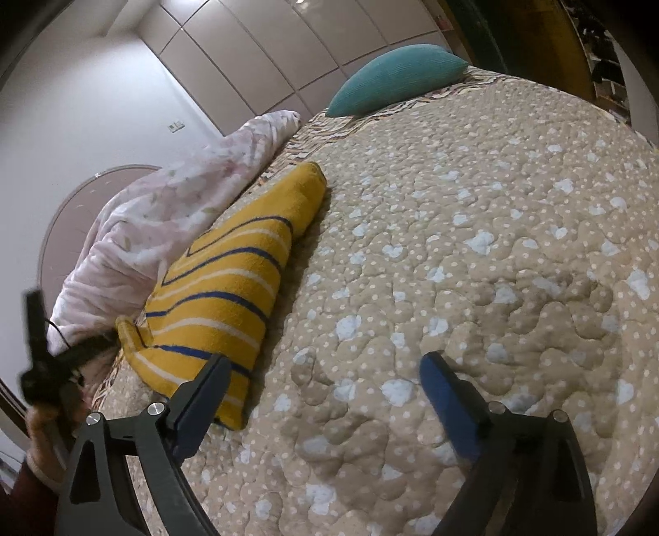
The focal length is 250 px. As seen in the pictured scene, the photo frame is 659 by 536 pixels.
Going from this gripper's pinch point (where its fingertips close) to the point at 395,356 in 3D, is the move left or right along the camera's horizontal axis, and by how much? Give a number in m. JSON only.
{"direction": "right", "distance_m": 0.034}

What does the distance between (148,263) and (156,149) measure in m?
1.551

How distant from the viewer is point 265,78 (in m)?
1.557

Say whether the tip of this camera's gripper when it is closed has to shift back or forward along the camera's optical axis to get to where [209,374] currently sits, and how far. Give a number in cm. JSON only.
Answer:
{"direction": "back", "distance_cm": 4.1}

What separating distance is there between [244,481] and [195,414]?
8.2cm

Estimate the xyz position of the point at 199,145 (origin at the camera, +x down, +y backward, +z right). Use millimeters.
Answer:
(-1220, -1788, -1109)

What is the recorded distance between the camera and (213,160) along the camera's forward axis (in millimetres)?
688

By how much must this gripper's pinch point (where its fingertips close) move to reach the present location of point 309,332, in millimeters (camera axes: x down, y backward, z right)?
(-5, -34, -11)

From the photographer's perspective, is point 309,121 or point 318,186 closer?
point 318,186

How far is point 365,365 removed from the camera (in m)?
0.126

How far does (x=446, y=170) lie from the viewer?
199mm

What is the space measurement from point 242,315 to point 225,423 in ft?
0.240

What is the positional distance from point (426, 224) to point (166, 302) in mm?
254

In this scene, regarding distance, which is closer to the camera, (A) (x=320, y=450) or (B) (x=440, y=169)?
(A) (x=320, y=450)

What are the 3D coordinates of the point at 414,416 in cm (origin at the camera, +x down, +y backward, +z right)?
(5.8, -9.6, 4.0)

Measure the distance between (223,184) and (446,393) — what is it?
2.609 feet

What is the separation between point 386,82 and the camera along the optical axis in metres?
0.484

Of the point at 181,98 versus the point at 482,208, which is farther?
the point at 181,98

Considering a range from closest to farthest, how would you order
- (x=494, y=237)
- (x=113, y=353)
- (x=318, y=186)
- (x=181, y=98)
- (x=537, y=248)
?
(x=537, y=248)
(x=494, y=237)
(x=318, y=186)
(x=113, y=353)
(x=181, y=98)

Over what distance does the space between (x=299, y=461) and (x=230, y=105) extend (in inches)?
100.30

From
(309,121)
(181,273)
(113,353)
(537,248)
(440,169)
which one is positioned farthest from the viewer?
(309,121)

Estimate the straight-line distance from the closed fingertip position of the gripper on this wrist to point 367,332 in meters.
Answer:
0.026

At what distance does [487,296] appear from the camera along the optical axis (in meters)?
0.108

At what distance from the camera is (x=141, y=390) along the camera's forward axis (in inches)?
10.77

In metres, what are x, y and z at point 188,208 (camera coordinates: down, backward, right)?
(-0.218, -0.626, -0.392)

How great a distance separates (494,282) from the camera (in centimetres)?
11.0

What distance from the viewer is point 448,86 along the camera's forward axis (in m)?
0.435
